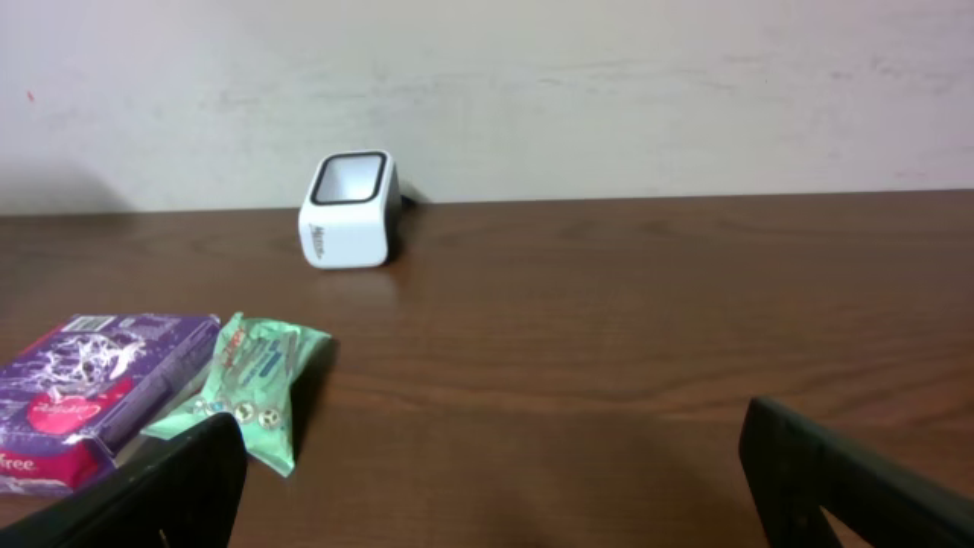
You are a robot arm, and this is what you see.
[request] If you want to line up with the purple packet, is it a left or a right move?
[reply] left
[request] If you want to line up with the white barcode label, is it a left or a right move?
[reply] left
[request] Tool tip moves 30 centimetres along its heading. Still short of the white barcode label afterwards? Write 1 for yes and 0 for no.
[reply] 0
